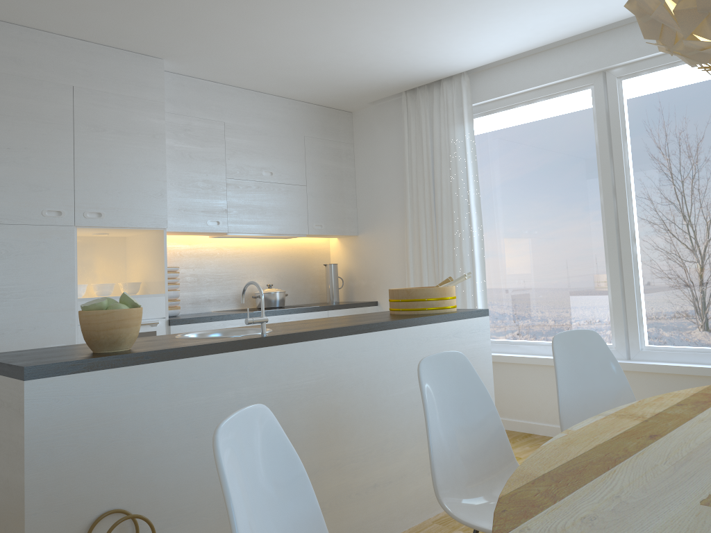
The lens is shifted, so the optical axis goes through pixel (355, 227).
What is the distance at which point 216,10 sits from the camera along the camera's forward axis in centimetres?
347

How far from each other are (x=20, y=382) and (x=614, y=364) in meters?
2.17

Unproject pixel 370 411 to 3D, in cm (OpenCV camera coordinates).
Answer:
(7, 81, 271)

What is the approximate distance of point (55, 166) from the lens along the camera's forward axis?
3602mm

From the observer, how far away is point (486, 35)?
13.2ft

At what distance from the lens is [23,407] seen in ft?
5.71

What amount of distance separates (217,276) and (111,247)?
0.90m

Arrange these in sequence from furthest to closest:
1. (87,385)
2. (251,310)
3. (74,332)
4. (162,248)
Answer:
(251,310), (162,248), (74,332), (87,385)

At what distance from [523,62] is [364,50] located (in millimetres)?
1197

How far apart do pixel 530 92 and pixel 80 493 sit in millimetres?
3839

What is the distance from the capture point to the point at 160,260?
4.09 meters

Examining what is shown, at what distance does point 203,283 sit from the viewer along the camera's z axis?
4.88 m

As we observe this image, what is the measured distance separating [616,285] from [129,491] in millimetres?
3236

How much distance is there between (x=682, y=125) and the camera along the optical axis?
12.5 feet

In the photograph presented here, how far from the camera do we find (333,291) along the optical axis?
5549 mm

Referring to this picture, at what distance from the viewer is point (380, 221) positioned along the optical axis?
17.8 feet

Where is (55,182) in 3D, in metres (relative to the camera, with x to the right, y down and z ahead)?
(-1.75, -0.27, 3.59)

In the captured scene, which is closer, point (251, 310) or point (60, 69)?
point (60, 69)

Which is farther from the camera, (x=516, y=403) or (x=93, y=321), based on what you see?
(x=516, y=403)

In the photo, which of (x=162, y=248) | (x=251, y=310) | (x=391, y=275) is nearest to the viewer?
(x=162, y=248)

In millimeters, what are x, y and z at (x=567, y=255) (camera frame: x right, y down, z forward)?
(1486, 196, 4305)

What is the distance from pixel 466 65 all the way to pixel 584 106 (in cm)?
92
